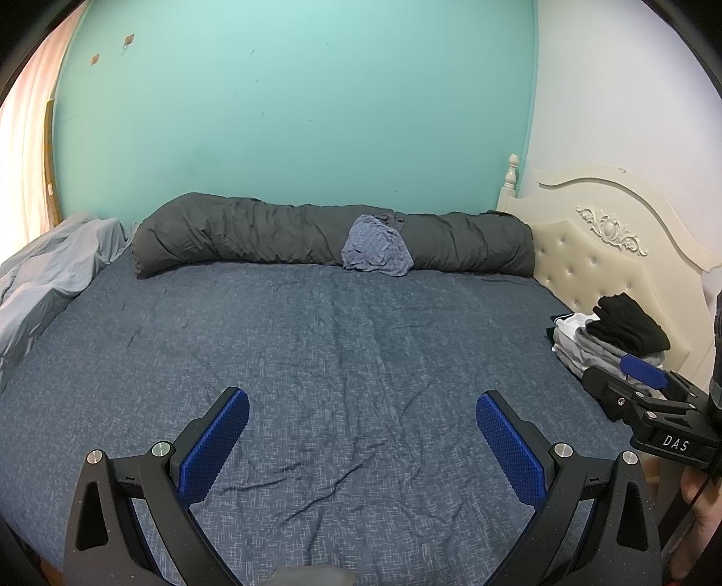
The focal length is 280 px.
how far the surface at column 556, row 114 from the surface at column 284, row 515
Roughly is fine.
Straight line: 183 centimetres.
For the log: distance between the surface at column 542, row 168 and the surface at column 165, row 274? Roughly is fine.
183 centimetres
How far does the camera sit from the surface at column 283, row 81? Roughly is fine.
Maybe 92 centimetres.
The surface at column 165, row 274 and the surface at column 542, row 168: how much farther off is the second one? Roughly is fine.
Close to 28 centimetres.
